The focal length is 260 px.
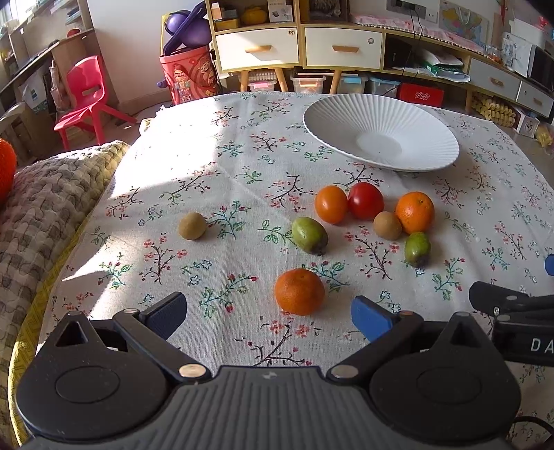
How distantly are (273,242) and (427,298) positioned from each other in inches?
5.89

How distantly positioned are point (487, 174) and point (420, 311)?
0.287m

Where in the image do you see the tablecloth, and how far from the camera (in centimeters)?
[242, 166], 31.2 centimeters

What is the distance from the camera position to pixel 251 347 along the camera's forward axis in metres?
0.178

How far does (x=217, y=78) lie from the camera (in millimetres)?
1159

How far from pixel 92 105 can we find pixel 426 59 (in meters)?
1.719

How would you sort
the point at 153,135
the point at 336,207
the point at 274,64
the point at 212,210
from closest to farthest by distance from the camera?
1. the point at 336,207
2. the point at 212,210
3. the point at 153,135
4. the point at 274,64

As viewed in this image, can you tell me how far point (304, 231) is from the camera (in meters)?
0.218

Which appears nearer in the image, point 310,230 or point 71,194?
point 310,230

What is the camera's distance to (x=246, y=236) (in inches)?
9.72

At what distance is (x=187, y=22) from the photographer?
823 millimetres

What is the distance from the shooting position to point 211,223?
0.851ft

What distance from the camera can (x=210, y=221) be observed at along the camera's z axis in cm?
26.0

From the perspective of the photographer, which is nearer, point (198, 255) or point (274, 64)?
point (198, 255)

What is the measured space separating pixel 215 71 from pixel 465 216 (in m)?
1.321

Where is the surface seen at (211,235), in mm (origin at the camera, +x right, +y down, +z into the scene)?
(-57, -2, 250)

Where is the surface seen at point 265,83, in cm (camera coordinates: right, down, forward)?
(-2.0, -76.1, 112.6)

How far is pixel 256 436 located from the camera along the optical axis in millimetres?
40
